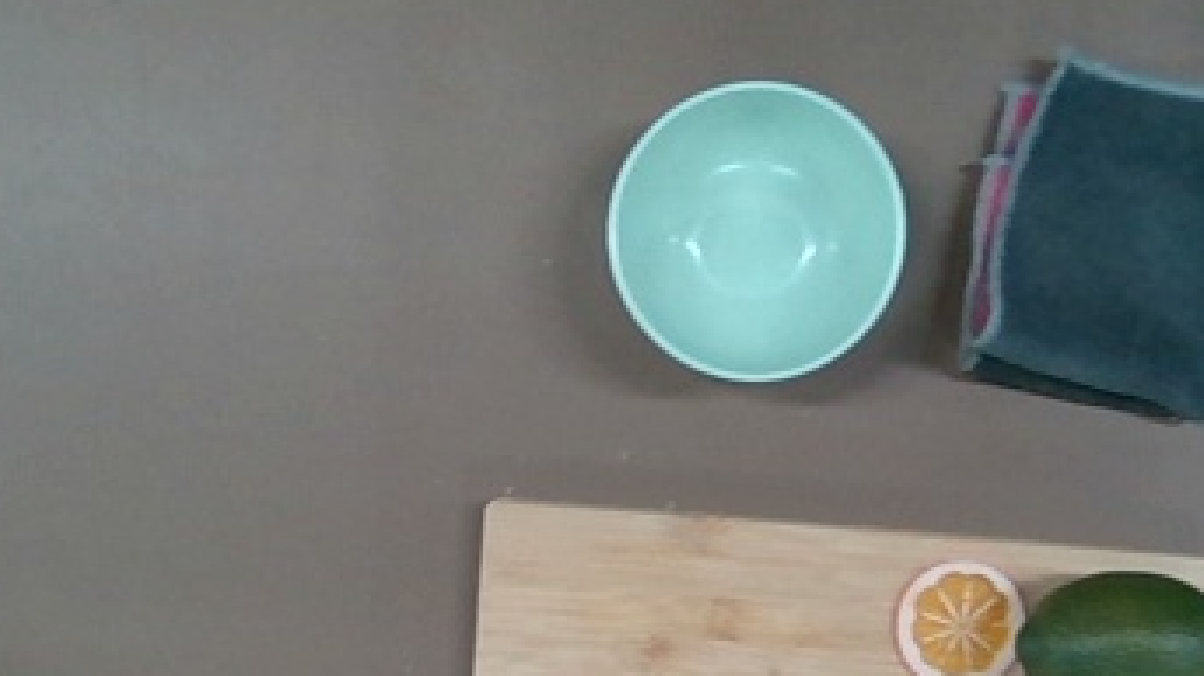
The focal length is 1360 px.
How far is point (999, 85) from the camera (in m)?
0.592
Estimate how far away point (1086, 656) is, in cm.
54.9
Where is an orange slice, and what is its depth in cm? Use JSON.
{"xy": [960, 614], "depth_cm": 59.9}
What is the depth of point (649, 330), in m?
0.560
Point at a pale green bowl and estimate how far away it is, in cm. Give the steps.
Location: (757, 197)
Opposite edges: (757, 82), (757, 380)
Size in the image = 380 - 82 = 298 px
True size: about 12.1 cm
Depth = focal length * true size / size in the image = 1360 * 12.1 / 298 = 55.2 cm
